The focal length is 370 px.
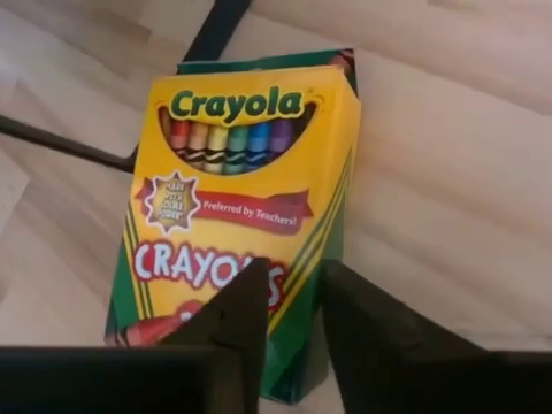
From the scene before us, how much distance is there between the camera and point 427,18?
0.416 ft

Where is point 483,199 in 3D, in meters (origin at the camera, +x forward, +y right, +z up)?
(0.113, 0.062, 0.002)

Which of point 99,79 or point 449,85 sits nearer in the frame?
point 449,85

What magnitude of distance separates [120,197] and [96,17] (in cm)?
10.0

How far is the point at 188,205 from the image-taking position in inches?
4.76

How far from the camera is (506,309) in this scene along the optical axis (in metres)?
0.107

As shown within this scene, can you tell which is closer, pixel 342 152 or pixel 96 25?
pixel 342 152

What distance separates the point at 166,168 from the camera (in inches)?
4.99

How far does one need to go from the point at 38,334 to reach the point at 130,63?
13.9 centimetres

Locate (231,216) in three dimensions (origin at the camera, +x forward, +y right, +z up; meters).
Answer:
(0.114, -0.014, -0.003)

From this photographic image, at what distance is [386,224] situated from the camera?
4.82 inches

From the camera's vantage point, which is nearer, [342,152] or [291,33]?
[342,152]

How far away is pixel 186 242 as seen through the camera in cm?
11.9

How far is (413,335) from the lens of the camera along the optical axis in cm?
6.3

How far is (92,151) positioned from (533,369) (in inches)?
5.92

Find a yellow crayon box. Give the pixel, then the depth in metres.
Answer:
(236, 196), 0.115 metres

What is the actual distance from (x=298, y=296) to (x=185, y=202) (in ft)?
0.157

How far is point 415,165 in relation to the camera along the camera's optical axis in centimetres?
12.2
